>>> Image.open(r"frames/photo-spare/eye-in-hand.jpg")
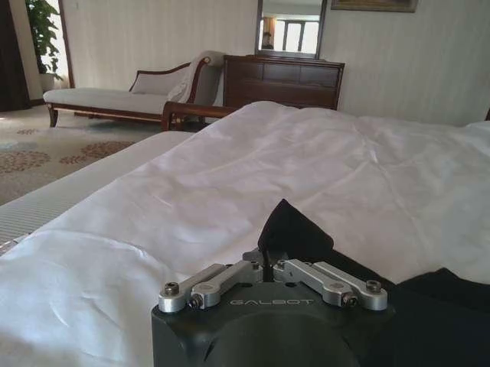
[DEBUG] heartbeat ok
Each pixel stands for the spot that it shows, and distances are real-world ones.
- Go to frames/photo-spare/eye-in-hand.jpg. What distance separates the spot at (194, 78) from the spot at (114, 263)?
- Measured point to point, the spot at (194, 78) and the spot at (114, 263) are 2.76 m apart.
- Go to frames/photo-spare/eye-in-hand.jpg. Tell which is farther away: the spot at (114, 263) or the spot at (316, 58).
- Of the spot at (114, 263) and the spot at (316, 58), the more remote from the camera is the spot at (316, 58).
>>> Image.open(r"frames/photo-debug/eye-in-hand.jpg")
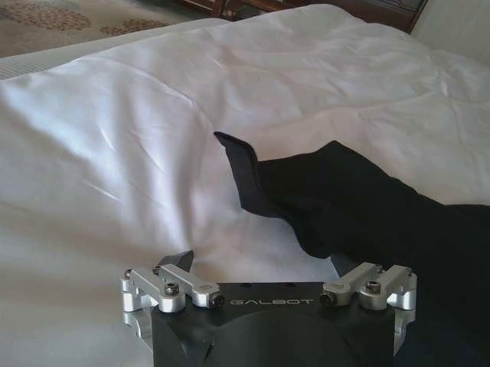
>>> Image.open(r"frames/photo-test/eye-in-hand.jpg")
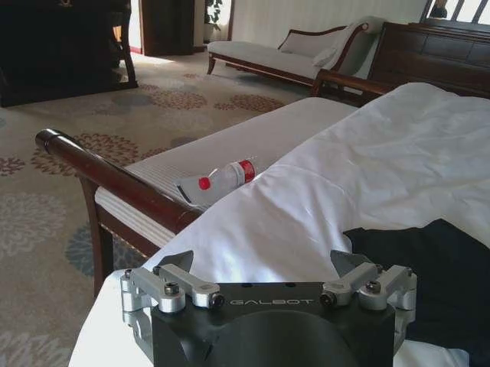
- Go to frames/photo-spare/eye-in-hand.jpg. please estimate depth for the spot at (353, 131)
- Looking through the camera, the spot at (353, 131) is about 1.02 m away.
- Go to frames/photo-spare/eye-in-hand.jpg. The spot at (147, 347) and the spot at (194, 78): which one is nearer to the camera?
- Between the spot at (147, 347) and the spot at (194, 78), the one closer to the camera is the spot at (147, 347).
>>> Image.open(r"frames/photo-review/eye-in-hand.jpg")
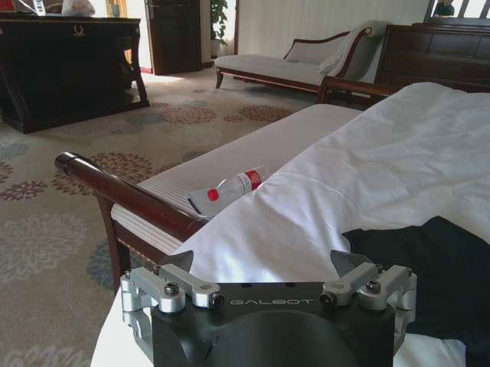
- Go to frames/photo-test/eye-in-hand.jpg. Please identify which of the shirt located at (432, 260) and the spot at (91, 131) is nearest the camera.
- Looking at the shirt located at (432, 260) and the spot at (91, 131), the camera sits closer to the shirt located at (432, 260).
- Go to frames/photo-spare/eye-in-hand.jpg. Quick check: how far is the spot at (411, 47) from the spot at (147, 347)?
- From the spot at (411, 47) to the spot at (147, 347) it is 3.61 m.
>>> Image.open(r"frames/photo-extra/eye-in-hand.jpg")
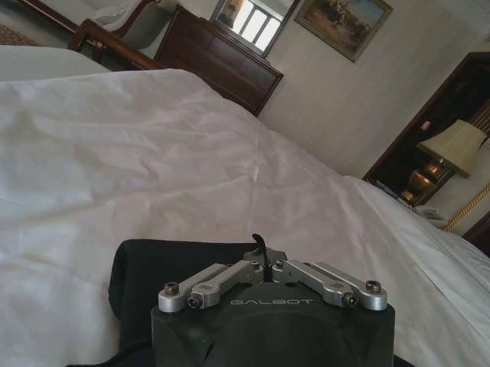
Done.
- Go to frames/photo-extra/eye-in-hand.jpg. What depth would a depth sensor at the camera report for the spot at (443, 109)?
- The depth of the spot at (443, 109) is 3.24 m.
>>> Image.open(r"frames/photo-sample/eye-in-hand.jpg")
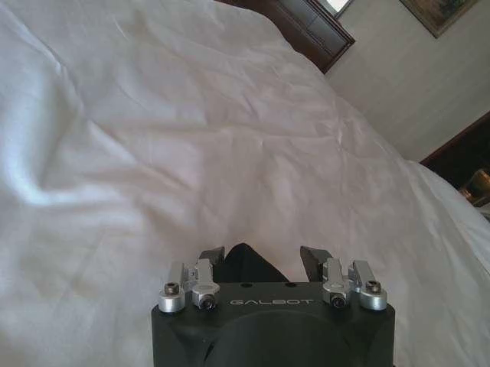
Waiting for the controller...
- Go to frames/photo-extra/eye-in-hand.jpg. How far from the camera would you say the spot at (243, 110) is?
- In camera coordinates, the spot at (243, 110) has a depth of 1.48 m.
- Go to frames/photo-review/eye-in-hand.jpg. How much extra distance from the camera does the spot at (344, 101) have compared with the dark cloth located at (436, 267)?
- The distance from the camera to the spot at (344, 101) minus the distance to the dark cloth located at (436, 267) comes out to 3.08 m.
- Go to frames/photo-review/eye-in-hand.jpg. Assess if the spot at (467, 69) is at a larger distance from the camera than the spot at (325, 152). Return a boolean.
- true
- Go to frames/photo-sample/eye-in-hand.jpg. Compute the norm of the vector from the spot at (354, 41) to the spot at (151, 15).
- A straight line from the spot at (354, 41) to the spot at (151, 15) would be 2.72 m long.
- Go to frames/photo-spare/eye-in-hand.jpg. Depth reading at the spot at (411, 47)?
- The distance from the camera to the spot at (411, 47) is 3.00 m.
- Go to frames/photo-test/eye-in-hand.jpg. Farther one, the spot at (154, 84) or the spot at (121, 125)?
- Of the spot at (154, 84) and the spot at (121, 125), the one sitting further away is the spot at (154, 84).
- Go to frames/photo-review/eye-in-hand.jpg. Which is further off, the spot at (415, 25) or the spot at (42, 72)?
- In terms of distance to the camera, between the spot at (415, 25) and the spot at (42, 72) the larger belongs to the spot at (415, 25).
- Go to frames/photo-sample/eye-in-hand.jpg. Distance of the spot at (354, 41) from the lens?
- From the look of it, the spot at (354, 41) is 2.66 m from the camera.
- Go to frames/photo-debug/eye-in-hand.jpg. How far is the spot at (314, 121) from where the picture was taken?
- The spot at (314, 121) sits 0.36 m from the camera.
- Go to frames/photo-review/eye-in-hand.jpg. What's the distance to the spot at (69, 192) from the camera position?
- The camera is separated from the spot at (69, 192) by 1.61 m.
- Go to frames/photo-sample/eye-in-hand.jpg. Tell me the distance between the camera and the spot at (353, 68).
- The spot at (353, 68) has a depth from the camera of 3.14 m.
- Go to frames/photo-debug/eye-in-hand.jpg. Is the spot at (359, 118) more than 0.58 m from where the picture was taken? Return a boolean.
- false
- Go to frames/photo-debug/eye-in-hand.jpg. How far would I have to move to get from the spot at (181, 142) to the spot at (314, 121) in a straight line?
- A string stretched from the spot at (181, 142) to the spot at (314, 121) would measure 0.17 m.
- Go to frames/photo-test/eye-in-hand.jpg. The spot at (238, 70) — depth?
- Looking through the camera, the spot at (238, 70) is about 4.08 m away.
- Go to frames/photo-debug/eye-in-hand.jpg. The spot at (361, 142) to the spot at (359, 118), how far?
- The spot at (359, 118) lies at a distance from the spot at (361, 142) of about 0.06 m.
